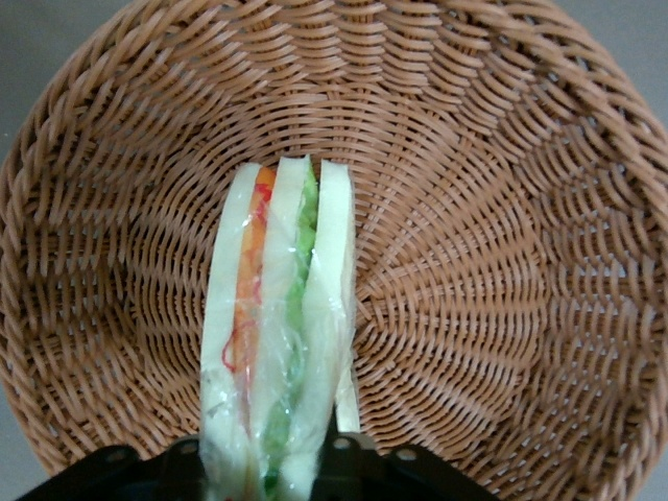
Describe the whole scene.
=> A sandwich in clear plastic wrap is held between dark gripper fingers at the bottom of the view. It has pale bread with orange and green layers of filling. Behind it is a round, brown woven basket resting on a grey surface.
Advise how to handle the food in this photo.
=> Grip it gently to avoid squashing it.
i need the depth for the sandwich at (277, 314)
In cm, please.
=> 11.9
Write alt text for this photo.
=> A gripper holds a plastic-wrapped sandwich over a round woven basket.
